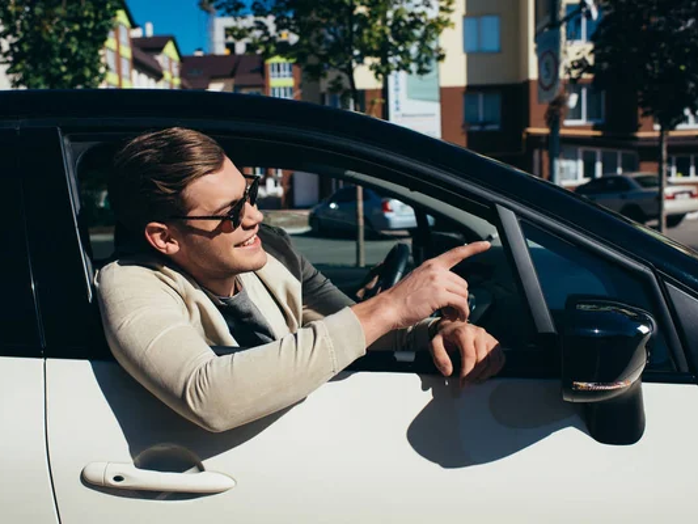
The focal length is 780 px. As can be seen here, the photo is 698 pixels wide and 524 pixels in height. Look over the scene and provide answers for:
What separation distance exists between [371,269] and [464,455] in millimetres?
1742

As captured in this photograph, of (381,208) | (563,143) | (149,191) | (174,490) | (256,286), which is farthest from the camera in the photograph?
(563,143)

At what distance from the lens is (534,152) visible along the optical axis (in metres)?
30.2

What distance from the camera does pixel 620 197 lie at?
23.1 meters

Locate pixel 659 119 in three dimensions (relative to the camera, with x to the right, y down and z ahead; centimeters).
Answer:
(539, -247, 1367)

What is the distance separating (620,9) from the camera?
41.1 ft

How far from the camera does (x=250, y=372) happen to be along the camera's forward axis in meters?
1.44

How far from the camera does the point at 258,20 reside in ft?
36.7

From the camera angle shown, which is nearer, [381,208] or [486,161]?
[486,161]

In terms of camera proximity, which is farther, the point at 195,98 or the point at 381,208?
the point at 381,208

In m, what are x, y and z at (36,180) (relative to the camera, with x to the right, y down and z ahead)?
(-0.67, -0.17, 1.65)

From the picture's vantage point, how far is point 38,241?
1624 mm

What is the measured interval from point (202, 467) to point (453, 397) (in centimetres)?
50

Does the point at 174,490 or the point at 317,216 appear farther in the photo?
the point at 317,216

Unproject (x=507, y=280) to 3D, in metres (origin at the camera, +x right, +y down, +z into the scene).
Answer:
(0.52, 0.06, 2.55)

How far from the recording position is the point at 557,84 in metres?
10.9

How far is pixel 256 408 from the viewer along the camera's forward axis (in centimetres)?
144

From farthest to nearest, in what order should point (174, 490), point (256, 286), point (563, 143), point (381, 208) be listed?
point (563, 143) → point (381, 208) → point (256, 286) → point (174, 490)

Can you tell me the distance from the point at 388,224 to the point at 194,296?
8.65ft

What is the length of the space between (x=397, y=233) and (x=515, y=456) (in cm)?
217

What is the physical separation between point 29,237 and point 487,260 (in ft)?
5.43

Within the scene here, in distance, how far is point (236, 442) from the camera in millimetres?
1491

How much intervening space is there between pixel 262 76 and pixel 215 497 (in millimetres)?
79403
